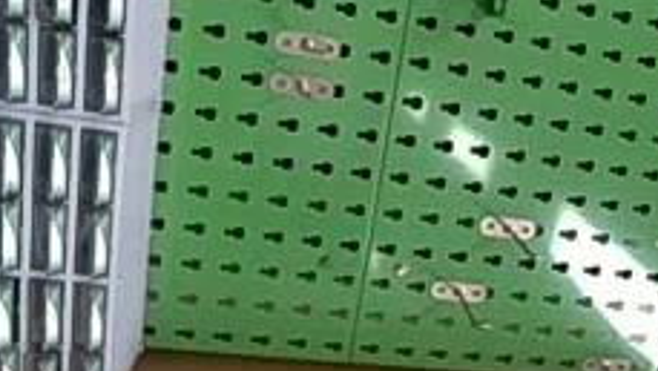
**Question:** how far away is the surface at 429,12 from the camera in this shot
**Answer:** approximately 24 in

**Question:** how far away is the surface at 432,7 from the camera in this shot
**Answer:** approximately 24 in

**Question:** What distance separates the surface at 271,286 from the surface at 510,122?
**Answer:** approximately 13 in

